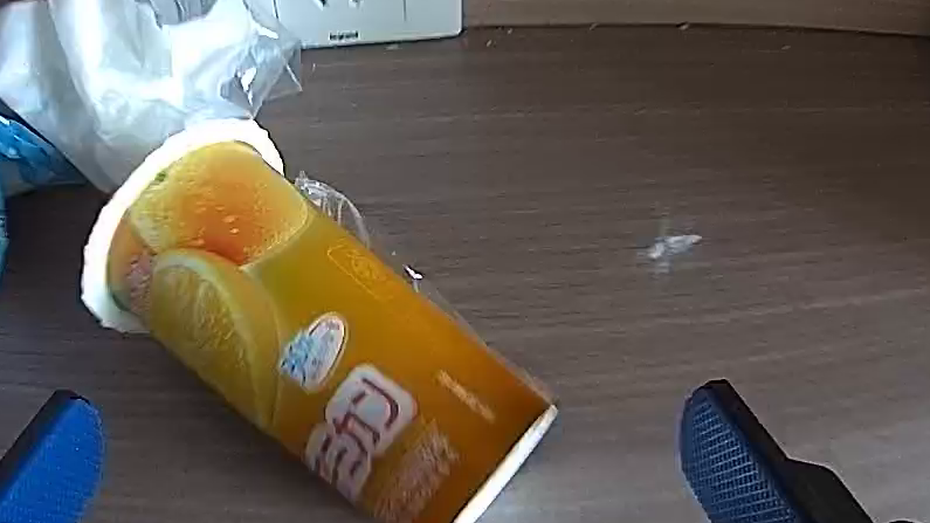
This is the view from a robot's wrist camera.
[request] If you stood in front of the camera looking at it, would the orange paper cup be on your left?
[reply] no
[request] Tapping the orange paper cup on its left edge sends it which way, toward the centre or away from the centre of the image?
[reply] toward the centre
